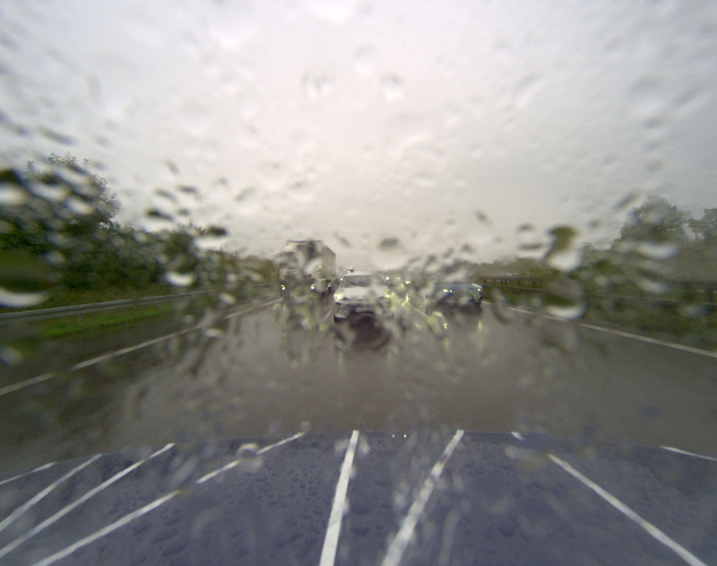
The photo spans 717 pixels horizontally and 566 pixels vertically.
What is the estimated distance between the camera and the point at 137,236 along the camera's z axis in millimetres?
18091

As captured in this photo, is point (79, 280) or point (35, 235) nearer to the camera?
point (35, 235)

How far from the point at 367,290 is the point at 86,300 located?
1350cm

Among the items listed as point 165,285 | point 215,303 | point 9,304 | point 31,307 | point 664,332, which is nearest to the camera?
point 664,332

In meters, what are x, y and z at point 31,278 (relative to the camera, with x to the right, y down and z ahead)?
(-13.27, -0.19, 12.45)

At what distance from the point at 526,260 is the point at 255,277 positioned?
60.0 meters

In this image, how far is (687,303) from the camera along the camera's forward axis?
7.78m

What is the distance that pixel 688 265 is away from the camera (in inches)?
1263

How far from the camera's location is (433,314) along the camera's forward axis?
11.8 metres

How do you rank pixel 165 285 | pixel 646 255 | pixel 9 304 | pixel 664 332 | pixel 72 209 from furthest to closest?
pixel 646 255
pixel 165 285
pixel 72 209
pixel 9 304
pixel 664 332

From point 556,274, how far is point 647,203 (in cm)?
6677

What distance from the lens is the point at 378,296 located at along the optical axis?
962 centimetres

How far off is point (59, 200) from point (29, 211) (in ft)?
8.08

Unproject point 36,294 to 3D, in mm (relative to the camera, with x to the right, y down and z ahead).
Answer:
(-13065, 472, 12444)

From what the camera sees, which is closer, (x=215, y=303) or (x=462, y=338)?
(x=462, y=338)

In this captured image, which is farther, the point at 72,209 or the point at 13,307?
the point at 72,209

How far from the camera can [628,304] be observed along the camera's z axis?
27.2 feet

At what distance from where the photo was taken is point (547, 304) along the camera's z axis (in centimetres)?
1188

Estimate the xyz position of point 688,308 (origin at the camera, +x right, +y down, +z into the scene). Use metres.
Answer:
(7.15, 0.55, 6.77)

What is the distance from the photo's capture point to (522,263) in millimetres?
69782

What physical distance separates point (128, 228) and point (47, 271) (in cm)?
599

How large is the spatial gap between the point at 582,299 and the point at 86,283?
67.9 ft

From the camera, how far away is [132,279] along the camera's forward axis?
1752cm
